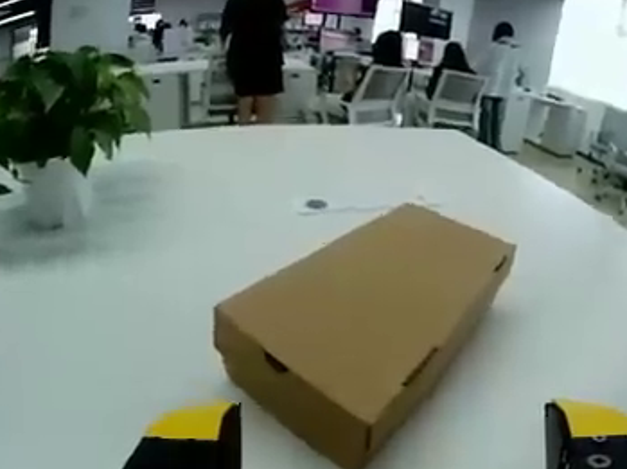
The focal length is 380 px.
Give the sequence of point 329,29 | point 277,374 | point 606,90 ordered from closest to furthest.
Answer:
point 277,374 < point 329,29 < point 606,90

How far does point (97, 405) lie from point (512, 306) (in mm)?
497

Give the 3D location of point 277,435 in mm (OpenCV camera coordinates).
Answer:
(-37, 167, 289)

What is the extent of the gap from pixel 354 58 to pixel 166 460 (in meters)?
3.826

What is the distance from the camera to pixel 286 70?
3045mm

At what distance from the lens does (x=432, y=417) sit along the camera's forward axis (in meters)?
0.302

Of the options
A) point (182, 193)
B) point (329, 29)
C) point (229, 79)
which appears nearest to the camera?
point (182, 193)

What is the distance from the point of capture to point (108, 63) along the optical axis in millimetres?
544

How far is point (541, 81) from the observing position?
488.6cm

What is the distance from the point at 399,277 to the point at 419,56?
4.221 meters

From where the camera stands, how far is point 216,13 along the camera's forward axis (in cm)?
575.4

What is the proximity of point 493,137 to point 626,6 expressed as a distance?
3324mm

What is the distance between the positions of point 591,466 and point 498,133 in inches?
164.65

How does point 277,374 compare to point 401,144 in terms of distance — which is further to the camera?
point 401,144

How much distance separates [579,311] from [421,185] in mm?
442

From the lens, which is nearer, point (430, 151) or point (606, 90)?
point (430, 151)

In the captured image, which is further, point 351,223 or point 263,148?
point 263,148

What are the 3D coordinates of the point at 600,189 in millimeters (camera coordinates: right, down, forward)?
(2958, -499, 3122)

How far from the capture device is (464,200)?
0.733 m

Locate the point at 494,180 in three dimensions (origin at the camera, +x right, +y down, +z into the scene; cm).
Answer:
(44.4, -13.7, 85.9)

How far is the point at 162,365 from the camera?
1.137 feet

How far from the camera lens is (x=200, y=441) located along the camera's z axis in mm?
86

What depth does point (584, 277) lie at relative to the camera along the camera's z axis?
0.496m
